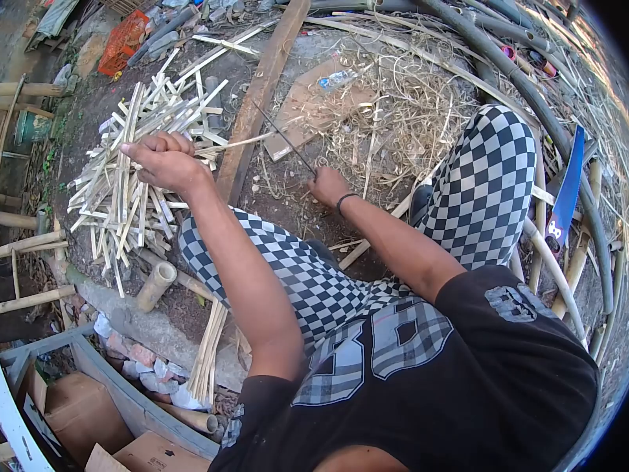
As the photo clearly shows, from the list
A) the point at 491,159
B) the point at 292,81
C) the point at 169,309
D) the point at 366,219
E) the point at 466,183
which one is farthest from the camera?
the point at 169,309

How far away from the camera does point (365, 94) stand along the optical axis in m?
0.593

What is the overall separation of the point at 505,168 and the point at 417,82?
495 millimetres

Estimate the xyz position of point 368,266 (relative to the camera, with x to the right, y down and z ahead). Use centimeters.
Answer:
(15.0, 8.4, 65.8)

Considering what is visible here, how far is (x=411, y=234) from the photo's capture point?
1.220 ft

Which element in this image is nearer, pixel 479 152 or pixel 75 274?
pixel 479 152

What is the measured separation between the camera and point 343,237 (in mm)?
661

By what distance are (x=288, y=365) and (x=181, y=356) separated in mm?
606

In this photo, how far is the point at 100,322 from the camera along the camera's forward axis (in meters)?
0.721

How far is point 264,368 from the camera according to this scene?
0.993ft

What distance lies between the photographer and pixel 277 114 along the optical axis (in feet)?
2.138

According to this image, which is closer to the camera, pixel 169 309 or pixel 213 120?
pixel 213 120

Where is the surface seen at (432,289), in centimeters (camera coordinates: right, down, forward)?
(16.7, 7.5, 30.7)

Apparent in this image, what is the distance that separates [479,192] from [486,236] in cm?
6.5

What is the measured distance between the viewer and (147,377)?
734 millimetres

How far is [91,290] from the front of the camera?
0.790 metres

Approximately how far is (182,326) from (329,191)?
27.65 inches

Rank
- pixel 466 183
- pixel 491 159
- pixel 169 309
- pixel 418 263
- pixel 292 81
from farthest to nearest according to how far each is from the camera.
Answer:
pixel 169 309, pixel 292 81, pixel 418 263, pixel 466 183, pixel 491 159

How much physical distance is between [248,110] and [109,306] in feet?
3.296

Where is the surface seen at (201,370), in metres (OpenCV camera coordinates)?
(-0.358, 0.445, 0.640)

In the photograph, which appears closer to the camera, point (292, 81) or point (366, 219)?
point (366, 219)

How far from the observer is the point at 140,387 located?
2.455ft

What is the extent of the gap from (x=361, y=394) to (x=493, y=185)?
30.0 centimetres
